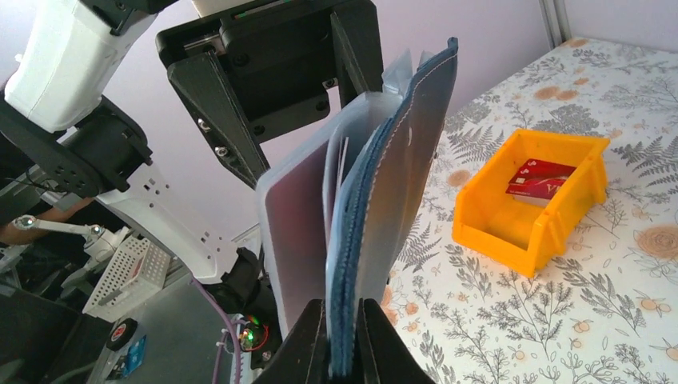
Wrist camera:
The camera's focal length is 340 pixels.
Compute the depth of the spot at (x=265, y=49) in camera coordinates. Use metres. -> 0.160 metres
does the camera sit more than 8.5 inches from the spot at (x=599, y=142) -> yes
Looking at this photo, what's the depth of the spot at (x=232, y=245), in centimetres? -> 53.8 centimetres
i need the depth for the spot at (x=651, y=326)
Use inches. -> 12.6 inches
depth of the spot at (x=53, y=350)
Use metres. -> 1.786 metres
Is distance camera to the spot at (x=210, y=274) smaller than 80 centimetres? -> yes
